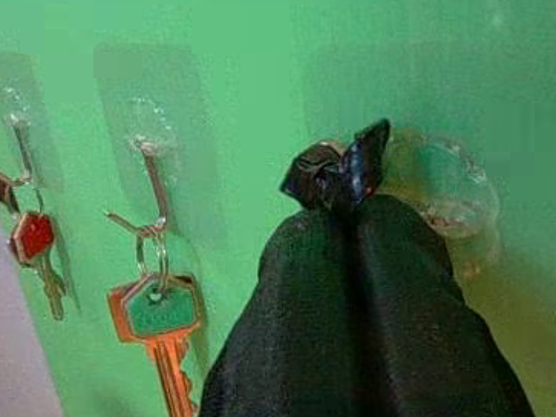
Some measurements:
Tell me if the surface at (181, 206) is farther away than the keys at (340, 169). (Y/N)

Y

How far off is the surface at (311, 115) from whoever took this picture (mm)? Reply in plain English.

Relative to the camera, the surface at (311, 115) sits at a depth of 110 millimetres.

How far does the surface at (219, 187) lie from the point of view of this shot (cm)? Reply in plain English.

The z-distance from the camera to the surface at (219, 187) is 14.4 centimetres.

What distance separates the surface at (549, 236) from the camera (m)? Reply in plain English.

From the viewpoint of this photo, the surface at (549, 236) is 0.084 metres away.

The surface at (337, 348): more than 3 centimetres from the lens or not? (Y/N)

Y

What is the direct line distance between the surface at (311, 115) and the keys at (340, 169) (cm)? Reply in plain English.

Going straight from the surface at (311, 115) to the keys at (340, 169) covers 1.5 centimetres.

